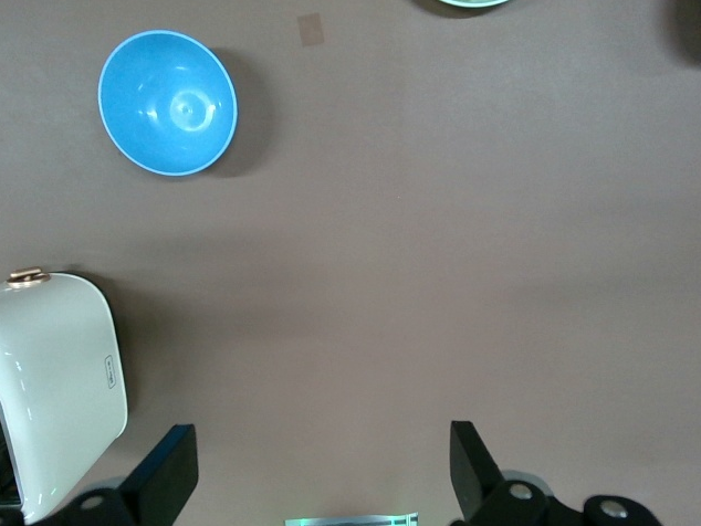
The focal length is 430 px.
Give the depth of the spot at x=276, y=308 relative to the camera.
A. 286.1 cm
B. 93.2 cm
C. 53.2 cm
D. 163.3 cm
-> C
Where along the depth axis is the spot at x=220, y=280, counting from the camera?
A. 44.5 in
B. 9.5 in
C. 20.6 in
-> C
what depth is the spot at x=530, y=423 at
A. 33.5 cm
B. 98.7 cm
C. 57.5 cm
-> C
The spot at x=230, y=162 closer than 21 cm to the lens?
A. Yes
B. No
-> B
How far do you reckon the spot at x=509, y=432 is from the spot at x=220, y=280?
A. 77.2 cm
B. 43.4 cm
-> B
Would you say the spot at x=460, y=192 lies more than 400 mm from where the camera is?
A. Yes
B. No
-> A
